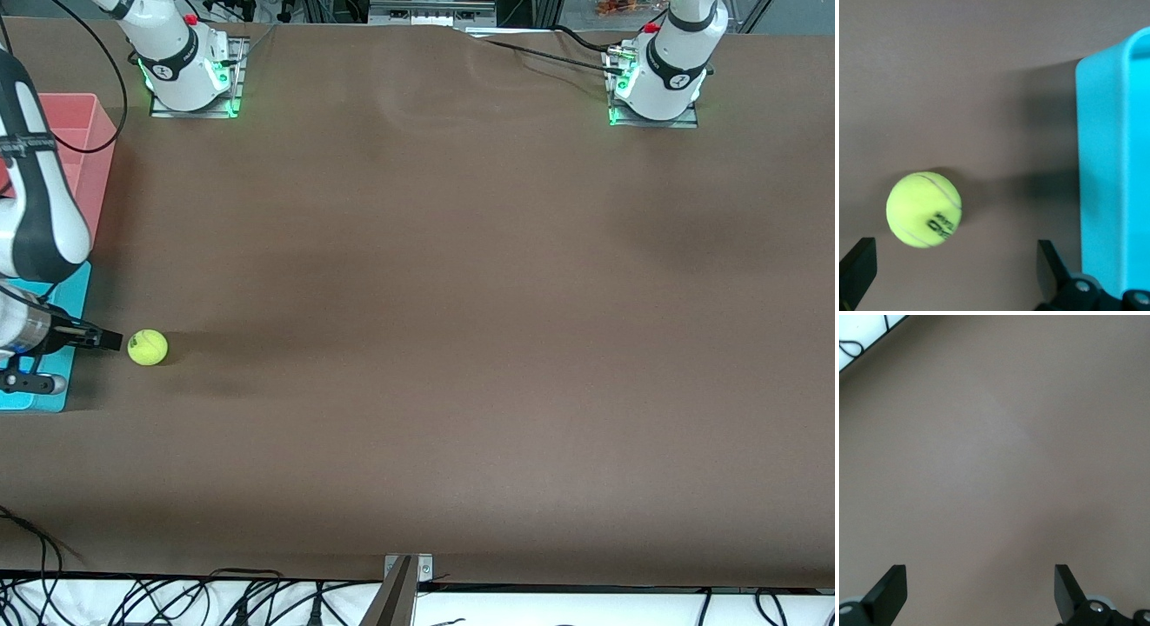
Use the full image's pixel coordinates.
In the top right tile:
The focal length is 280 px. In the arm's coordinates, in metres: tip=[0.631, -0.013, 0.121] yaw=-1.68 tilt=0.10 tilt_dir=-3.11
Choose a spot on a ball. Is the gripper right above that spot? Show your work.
Ball: at (924, 209)
Spot straight below the gripper: (962, 194)
Error right in the image ≈ -0.029 m
Error up in the image ≈ 0.000 m
Image right, in the arm's axes = (cos(yaw), sin(yaw)) = (cos(-1.68), sin(-1.68)) = (-0.109, -0.994)
Image up, in the arm's axes = (-sin(yaw), cos(yaw)) = (0.994, -0.109)
Move = error right × image right + error up × image up = -0.029 × (-0.109, -0.994) + 0.000 × (0.994, -0.109) = (0.003, 0.029) m
New position = tip + move = (0.631, -0.013) + (0.003, 0.029) = (0.634, 0.016) m
Distance to move = √(0.003² + 0.029²) = 0.029 m
Lined up (within 0.02 m)? 0.029 ≥ 0.02, so no
